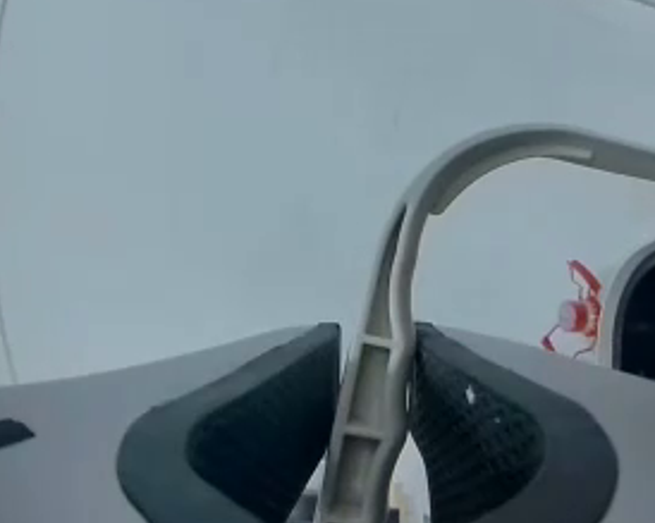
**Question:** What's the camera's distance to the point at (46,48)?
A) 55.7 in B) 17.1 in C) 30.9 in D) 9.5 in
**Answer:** C

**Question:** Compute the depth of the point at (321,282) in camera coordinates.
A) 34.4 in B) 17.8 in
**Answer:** A

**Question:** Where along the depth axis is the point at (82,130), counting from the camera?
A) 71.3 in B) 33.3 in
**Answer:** B

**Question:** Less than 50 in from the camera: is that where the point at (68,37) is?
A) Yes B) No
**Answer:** A

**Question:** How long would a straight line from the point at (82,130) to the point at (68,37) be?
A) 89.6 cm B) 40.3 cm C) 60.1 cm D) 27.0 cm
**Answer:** D

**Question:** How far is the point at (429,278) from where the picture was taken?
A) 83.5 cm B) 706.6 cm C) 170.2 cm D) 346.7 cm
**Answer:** A

